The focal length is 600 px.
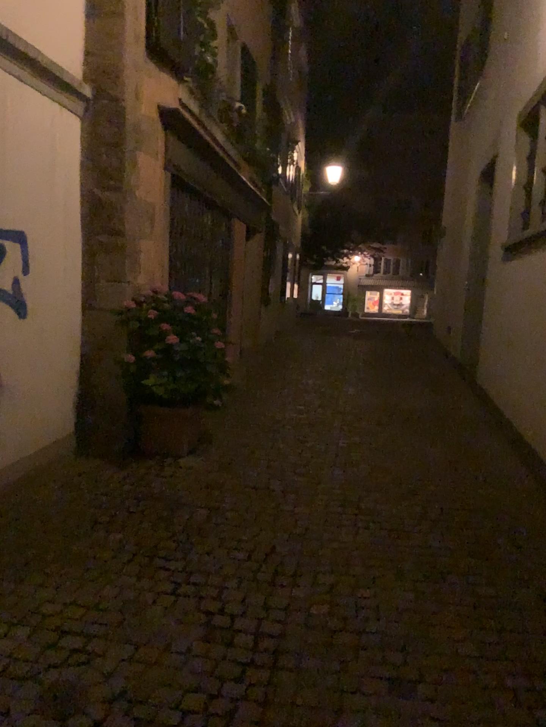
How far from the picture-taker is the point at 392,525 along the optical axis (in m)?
3.64

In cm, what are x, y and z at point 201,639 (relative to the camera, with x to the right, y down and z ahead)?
(-29, 118, 251)

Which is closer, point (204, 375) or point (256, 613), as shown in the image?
point (256, 613)

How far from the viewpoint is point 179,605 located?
8.97ft

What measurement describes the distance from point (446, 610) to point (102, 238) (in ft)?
11.0

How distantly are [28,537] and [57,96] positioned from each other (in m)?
2.77

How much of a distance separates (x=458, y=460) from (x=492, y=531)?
1300 mm

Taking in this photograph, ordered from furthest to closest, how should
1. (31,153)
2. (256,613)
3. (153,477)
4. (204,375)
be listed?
(204,375), (153,477), (31,153), (256,613)

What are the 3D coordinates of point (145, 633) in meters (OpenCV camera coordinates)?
(-0.53, 1.16, 2.52)

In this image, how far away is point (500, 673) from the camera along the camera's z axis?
2.31 meters

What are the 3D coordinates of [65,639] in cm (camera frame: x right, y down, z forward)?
(-84, 115, 245)

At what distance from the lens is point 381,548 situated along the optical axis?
335 cm

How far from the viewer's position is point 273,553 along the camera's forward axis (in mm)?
3270

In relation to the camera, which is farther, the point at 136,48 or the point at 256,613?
the point at 136,48

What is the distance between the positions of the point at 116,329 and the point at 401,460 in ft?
8.02

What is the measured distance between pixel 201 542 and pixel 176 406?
1604 millimetres

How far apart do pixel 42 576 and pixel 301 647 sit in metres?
1.29

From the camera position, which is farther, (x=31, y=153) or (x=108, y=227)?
(x=108, y=227)

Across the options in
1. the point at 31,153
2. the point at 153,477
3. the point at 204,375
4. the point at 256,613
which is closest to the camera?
the point at 256,613

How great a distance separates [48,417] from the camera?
167 inches

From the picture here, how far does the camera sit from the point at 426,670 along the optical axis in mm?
2340

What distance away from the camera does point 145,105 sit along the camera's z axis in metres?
4.71

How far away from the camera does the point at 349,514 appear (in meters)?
3.81
